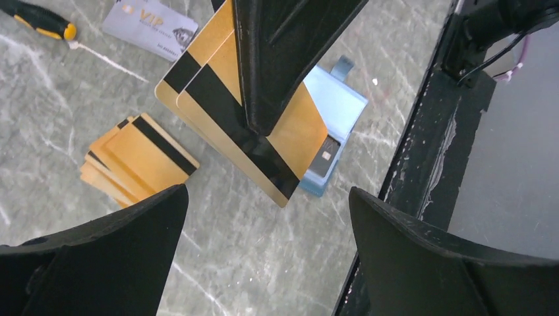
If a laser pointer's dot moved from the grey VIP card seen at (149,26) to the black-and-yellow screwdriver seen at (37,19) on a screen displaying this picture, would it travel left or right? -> left
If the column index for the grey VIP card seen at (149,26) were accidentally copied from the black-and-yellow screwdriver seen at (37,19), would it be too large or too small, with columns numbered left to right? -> too small
